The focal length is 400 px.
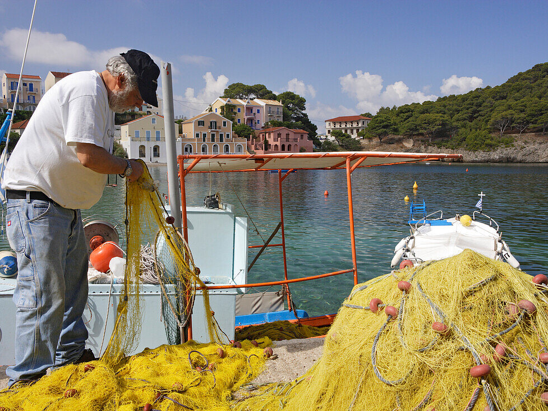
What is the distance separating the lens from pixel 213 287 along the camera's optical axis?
4039 mm

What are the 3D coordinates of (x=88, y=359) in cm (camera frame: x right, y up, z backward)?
(-136, -113, -293)

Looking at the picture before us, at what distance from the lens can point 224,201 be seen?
85.3 feet

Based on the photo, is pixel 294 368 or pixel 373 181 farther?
pixel 373 181

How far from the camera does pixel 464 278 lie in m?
2.04

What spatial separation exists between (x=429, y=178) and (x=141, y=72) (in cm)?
5044

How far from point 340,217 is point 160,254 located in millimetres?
18972

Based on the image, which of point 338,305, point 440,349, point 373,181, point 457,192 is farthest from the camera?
point 373,181

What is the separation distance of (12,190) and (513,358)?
2.88 metres

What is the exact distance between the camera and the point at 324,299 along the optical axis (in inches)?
417

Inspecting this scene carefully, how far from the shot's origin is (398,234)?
17.9 m

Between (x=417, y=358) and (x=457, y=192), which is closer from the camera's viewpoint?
(x=417, y=358)

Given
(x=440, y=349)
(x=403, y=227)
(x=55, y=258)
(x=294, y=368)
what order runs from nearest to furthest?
(x=440, y=349) → (x=55, y=258) → (x=294, y=368) → (x=403, y=227)

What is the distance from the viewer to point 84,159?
2.32 m

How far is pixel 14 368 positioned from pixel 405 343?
2.37m

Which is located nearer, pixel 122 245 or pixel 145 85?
pixel 145 85

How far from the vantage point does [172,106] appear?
11.9 feet

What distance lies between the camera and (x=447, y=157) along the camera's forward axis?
5283 millimetres

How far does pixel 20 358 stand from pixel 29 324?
0.25 m

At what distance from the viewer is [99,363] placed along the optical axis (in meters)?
2.66

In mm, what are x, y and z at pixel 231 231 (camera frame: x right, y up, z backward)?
(-784, -476, -7324)

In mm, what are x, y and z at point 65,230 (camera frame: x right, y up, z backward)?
(-1313, -159, -2526)

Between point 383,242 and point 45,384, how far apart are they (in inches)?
598
